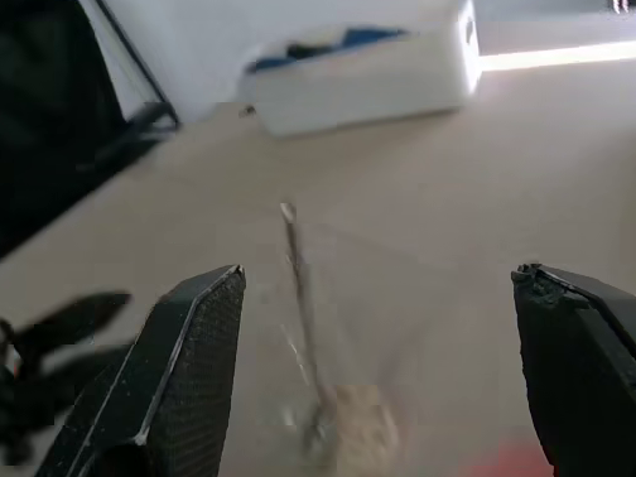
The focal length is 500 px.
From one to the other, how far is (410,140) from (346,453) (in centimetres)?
33.0

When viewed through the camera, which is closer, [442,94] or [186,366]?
[186,366]

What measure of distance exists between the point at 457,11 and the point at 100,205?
0.554 m

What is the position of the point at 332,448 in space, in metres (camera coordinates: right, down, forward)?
(0.008, 0.110, 0.259)

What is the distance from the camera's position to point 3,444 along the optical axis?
30.1cm

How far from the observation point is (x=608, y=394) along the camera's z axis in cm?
6.4

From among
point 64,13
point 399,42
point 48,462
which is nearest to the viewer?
point 48,462

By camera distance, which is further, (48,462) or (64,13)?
(64,13)

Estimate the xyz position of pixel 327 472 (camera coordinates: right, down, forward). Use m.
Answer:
(0.005, 0.119, 0.251)

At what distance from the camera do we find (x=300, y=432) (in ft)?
0.901

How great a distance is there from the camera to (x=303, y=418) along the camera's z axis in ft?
0.922

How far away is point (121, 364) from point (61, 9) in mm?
1122

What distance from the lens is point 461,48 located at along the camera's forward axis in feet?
1.534

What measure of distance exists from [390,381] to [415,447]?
0.140 feet

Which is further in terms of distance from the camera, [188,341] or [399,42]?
[399,42]

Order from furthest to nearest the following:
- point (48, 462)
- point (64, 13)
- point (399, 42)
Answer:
point (64, 13), point (399, 42), point (48, 462)

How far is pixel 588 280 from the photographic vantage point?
80mm

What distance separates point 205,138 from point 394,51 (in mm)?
368

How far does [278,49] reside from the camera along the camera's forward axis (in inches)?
23.80

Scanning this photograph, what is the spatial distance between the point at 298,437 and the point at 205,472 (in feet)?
0.704

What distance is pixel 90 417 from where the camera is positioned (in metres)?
0.061

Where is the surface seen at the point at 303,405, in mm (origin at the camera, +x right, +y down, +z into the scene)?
(-8, 96, 287)

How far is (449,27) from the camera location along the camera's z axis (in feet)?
1.462
